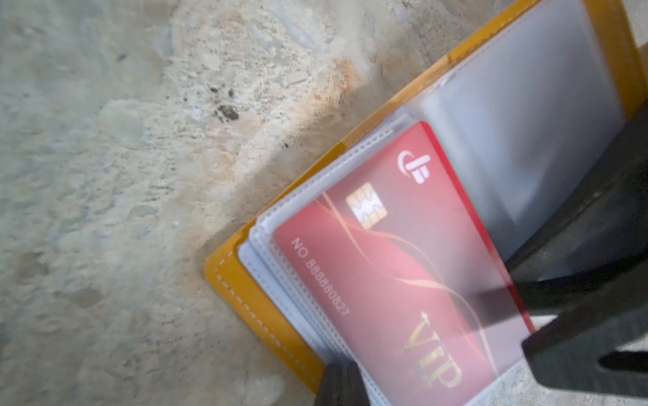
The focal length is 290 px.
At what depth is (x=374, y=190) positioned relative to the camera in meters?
0.084

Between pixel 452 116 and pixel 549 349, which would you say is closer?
pixel 549 349

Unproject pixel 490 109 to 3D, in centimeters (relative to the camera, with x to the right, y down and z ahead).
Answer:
(5.4, -2.8, 9.3)

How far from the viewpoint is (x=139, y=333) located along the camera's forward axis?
8.1 cm

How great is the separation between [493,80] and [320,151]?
0.061m

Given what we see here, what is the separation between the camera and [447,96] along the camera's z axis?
9.1cm

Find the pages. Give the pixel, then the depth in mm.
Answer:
(549, 112), 95 mm

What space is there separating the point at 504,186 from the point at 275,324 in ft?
0.281

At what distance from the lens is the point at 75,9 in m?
0.083

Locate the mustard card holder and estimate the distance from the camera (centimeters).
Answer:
[244,294], 8.7 centimeters

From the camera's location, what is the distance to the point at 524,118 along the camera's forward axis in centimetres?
9.5

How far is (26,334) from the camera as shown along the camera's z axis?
0.241 feet

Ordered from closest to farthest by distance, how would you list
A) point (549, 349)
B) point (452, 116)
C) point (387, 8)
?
1. point (549, 349)
2. point (452, 116)
3. point (387, 8)

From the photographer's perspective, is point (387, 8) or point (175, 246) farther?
point (387, 8)

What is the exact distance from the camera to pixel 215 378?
0.087 m

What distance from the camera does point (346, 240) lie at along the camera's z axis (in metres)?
0.085

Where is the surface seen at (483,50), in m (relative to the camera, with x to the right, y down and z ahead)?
(0.051, -0.045, 0.092)

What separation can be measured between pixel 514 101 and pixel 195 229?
0.108 metres

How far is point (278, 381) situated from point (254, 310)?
2.4cm
